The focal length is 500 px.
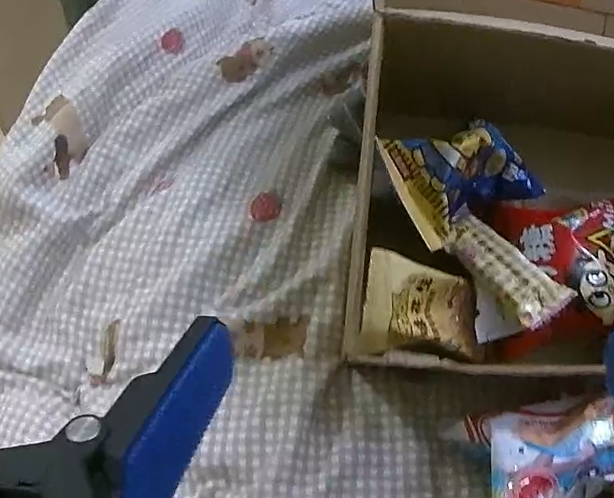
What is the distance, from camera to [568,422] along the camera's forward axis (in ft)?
0.641

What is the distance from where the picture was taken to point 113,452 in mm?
74

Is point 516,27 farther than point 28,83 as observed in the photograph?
No

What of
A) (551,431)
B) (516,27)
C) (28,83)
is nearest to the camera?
(551,431)

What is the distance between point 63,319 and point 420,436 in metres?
0.234

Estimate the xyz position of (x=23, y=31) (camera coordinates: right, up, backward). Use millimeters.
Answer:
(-462, 310, -639)

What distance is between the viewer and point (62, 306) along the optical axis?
311 millimetres

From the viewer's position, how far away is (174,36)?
1.327 ft

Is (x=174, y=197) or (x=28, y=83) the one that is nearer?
(x=174, y=197)

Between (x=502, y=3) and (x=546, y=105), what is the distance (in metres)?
0.147

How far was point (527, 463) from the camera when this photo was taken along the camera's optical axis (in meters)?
0.182

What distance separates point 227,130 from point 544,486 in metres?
0.320

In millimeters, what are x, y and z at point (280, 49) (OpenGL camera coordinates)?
(-28, 168, -405)

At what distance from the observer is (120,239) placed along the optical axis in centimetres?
33.4

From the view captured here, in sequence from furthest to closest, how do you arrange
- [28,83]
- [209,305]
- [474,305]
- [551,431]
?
[28,83]
[209,305]
[474,305]
[551,431]

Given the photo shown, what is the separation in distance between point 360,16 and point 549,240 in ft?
0.942

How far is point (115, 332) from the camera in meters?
0.300

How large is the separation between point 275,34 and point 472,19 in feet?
0.675

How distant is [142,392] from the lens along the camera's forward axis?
89mm

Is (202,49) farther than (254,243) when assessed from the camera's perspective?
Yes

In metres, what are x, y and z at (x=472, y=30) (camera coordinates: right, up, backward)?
(0.088, 0.120, -0.245)

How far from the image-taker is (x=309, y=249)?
0.327 meters

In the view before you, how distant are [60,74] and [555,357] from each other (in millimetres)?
415
